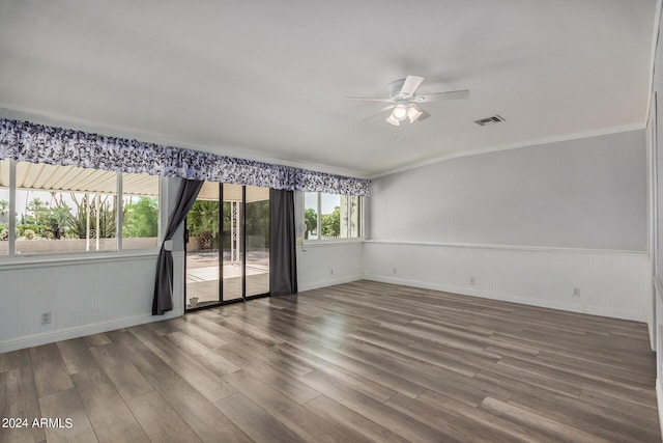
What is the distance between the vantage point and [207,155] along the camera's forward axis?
15.0 feet

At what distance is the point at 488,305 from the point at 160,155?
514 cm

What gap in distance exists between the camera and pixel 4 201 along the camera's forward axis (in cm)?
331

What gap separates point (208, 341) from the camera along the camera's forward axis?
11.4 ft

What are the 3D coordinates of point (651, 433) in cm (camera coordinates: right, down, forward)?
(193, 127, 193)

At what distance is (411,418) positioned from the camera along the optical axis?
2090mm

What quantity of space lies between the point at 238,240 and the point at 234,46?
10.8ft

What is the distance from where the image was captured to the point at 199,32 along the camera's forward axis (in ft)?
7.89

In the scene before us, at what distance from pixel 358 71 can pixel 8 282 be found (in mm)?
4081

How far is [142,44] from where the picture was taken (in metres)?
2.51

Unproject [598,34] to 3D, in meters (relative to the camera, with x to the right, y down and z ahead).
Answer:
(2.11, -1.47, 2.53)

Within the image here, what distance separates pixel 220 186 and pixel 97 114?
1.83m

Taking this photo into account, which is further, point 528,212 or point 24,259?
point 528,212

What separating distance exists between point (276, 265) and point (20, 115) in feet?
12.2

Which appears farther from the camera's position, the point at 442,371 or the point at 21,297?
the point at 21,297

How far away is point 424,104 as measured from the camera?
154 inches

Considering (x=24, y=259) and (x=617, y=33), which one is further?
(x=24, y=259)

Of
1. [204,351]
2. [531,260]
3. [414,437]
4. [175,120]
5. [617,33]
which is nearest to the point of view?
[414,437]

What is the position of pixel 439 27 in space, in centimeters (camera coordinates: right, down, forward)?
(82, -146, 241)

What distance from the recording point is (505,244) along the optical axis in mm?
5383

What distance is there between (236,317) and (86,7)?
3534 millimetres

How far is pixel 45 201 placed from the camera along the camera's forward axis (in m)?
3.57

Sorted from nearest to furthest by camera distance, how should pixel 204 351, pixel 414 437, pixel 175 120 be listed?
pixel 414 437 → pixel 204 351 → pixel 175 120
